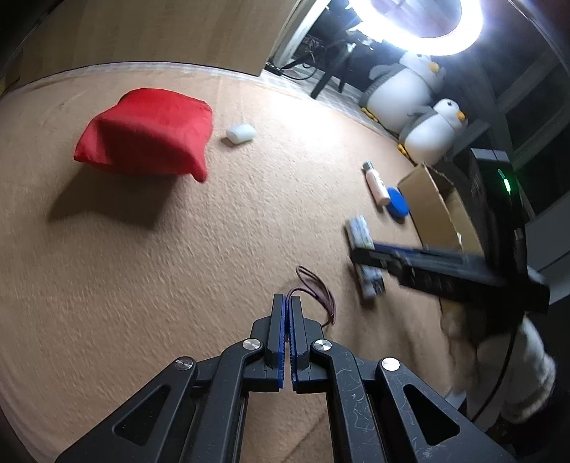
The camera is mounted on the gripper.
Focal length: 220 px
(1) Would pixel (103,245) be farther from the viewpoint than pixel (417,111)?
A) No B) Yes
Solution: A
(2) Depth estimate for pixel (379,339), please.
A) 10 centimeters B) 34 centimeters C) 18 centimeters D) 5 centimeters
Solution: C
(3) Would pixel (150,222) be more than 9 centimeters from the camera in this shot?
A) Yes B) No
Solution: A
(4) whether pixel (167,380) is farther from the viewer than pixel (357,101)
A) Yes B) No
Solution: B
